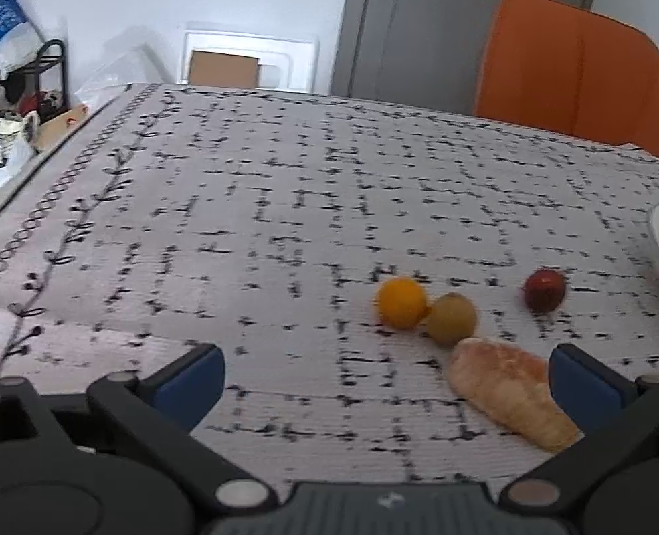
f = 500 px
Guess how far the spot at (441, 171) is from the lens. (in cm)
38.6 cm, roughly.
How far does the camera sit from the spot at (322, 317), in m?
About 0.242 m from the camera.
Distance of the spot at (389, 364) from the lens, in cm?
I'd estimate 22.2 cm.
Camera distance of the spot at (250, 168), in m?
Roughly 0.350 m from the viewpoint.
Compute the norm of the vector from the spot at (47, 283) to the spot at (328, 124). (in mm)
It's about 295 mm.
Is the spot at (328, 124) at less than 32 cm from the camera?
nope
